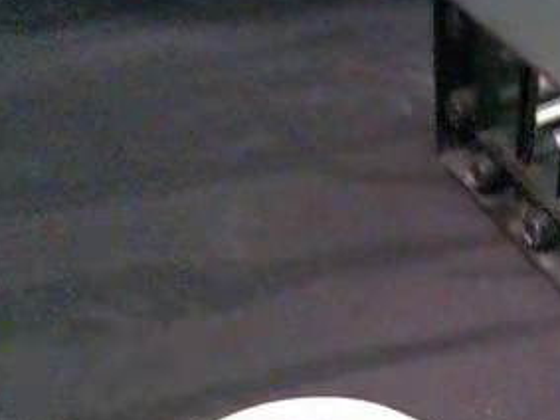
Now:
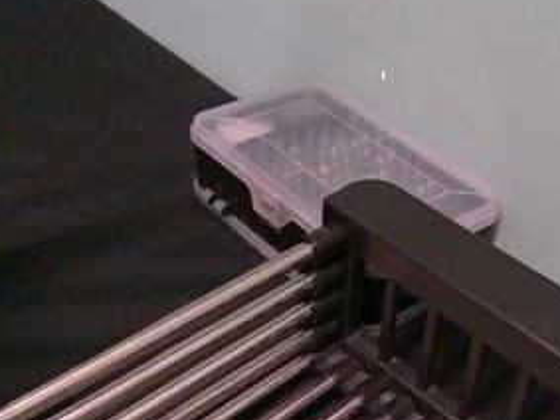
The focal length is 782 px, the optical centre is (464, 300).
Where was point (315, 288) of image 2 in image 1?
out of view
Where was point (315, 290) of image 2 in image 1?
out of view
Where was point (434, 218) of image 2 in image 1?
out of view
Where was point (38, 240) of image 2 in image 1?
out of view
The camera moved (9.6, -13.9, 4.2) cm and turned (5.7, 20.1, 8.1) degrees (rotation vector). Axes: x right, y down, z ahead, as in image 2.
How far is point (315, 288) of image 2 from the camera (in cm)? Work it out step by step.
Same point in image 1: out of view, so can't triangulate
Estimated depth ≈ 32.4 cm
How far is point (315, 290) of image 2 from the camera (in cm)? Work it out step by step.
Same point in image 1: out of view, so can't triangulate
Estimated depth ≈ 32.5 cm
